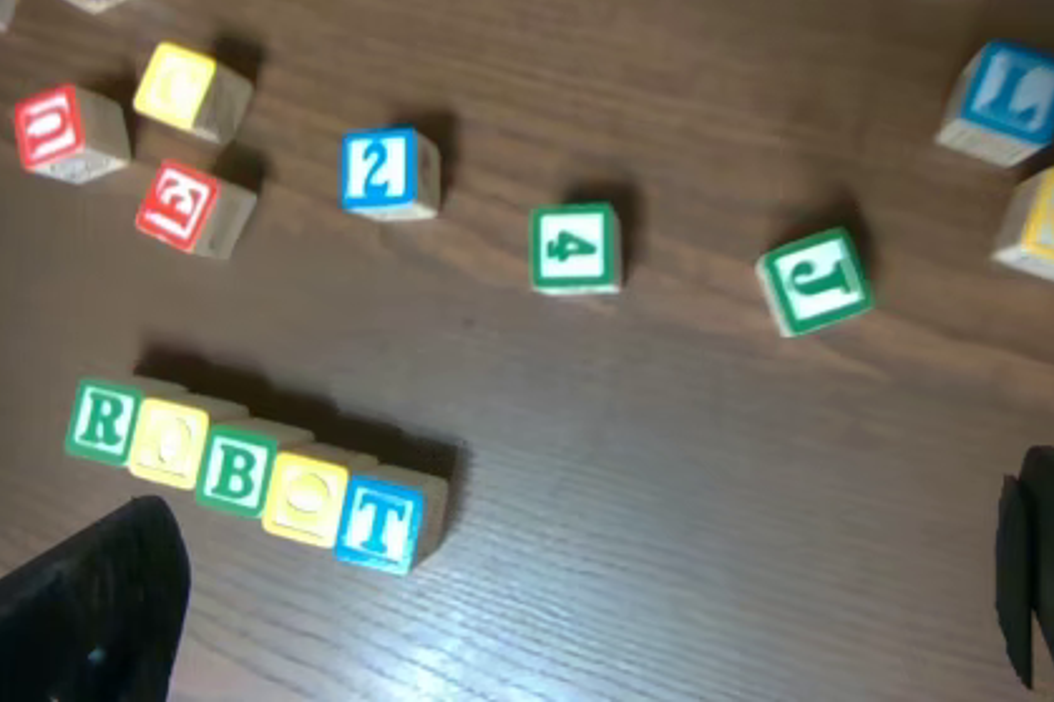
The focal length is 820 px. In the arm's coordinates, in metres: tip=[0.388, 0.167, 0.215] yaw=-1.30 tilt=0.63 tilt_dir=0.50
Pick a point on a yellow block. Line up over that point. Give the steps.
Yellow block: at (179, 76)
Spot straight below the gripper: (668, 442)
Offset right in the picture ≈ -0.194 m
Offset up in the picture ≈ 0.144 m
Picture right, in the arm's axes = (cos(yaw), sin(yaw)) = (cos(-1.30), sin(-1.30)) = (0.267, -0.964)
Picture up, in the arm's axes = (-sin(yaw), cos(yaw)) = (0.964, 0.267)
Move = offset right * picture right + offset up * picture up = -0.194 * (0.267, -0.964) + 0.144 * (0.964, 0.267) = (0.087, 0.225) m
New position = tip + move = (0.388, 0.167) + (0.087, 0.225) = (0.475, 0.392) m
Distance to move = sqrt(0.087^2 + 0.225^2) = 0.241 m
Lined up to begin with (within 0.02 m)? 0.241 >= 0.02, so no
